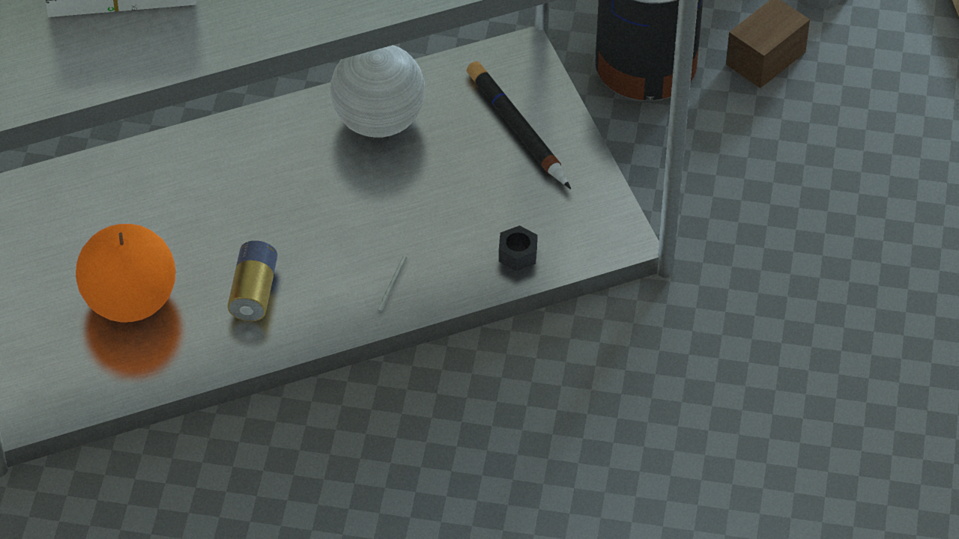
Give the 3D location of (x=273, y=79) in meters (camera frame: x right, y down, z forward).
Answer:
(-0.150, -0.138, 2.201)

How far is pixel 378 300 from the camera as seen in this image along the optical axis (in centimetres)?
205.0

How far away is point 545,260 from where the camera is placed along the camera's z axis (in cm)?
207.3

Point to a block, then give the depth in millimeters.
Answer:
[767,42], 2180 millimeters

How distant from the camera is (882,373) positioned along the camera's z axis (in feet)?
6.679

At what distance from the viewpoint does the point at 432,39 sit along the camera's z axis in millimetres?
2227

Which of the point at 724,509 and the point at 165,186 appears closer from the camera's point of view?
the point at 724,509

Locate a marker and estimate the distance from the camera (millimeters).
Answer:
[517, 122], 2137 millimeters

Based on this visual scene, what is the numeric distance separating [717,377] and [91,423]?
1.368ft

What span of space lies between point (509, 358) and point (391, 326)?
83mm

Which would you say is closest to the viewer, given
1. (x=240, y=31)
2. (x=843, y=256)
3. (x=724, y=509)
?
(x=240, y=31)

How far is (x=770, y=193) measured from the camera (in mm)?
2135

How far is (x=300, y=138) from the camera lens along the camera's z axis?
84.29 inches

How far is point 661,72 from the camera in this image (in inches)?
85.13

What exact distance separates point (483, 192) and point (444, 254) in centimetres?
6.2

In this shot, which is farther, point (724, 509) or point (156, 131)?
point (156, 131)

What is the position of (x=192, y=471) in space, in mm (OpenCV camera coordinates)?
(-187, 132, 1981)

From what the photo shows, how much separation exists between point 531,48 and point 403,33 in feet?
1.309

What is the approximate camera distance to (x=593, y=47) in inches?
87.51
